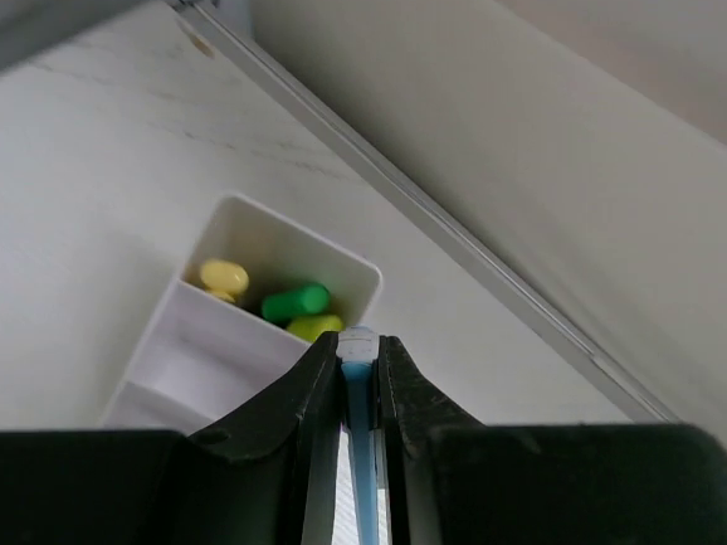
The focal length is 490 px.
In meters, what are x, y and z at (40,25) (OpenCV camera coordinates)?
(-0.300, -0.229, 0.472)

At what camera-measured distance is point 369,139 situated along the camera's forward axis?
1.636 feet

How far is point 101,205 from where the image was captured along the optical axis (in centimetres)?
36.6

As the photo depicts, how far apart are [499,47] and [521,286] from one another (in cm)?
21.6

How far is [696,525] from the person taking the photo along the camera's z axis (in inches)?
1.14

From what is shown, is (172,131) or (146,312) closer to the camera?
(146,312)

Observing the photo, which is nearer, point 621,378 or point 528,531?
point 528,531

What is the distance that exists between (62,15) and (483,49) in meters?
0.406

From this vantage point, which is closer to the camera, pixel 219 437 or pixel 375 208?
pixel 219 437

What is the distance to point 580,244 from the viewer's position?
0.396 metres

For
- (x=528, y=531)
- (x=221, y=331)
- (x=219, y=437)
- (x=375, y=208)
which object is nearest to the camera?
(x=528, y=531)

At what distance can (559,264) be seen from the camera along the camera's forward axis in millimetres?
428

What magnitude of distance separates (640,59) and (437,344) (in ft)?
0.804

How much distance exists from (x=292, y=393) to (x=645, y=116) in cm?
30.2

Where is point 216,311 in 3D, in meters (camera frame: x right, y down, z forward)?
(-0.077, 0.021, 0.261)

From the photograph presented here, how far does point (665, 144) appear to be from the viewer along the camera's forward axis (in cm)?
30.1

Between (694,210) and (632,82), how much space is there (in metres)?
0.095

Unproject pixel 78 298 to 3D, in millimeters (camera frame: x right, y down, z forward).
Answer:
(-193, 18, 337)

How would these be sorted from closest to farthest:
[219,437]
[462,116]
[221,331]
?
[219,437] → [221,331] → [462,116]

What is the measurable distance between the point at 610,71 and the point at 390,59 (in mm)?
181

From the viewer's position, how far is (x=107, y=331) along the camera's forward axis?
13.18 inches

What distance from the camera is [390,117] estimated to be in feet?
1.505

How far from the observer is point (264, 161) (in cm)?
42.4
